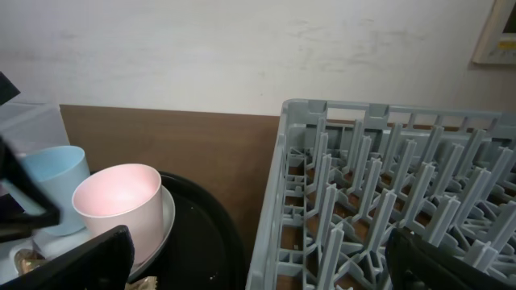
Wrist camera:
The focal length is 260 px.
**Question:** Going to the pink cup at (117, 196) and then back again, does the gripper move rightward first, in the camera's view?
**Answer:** no

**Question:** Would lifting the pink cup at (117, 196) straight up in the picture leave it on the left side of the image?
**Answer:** yes

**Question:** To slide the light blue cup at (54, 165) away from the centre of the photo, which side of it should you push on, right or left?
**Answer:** right

